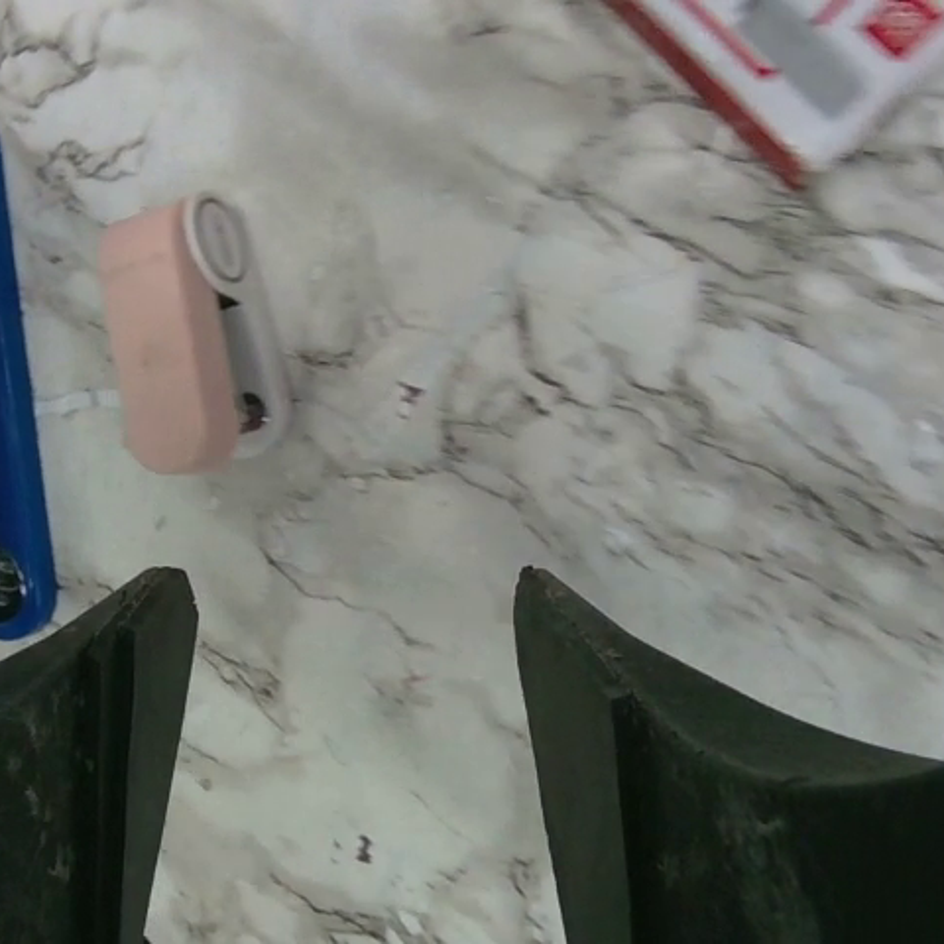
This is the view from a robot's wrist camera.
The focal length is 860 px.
Query: State whether the red-and-white box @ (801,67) appears left or right of the gripper.
[a] left [b] right
Result: [b] right
Query: What's the approach distance from the fingertips to the red-and-white box?
[a] 7.9 cm [b] 16.3 cm [c] 33.6 cm
Result: [a] 7.9 cm
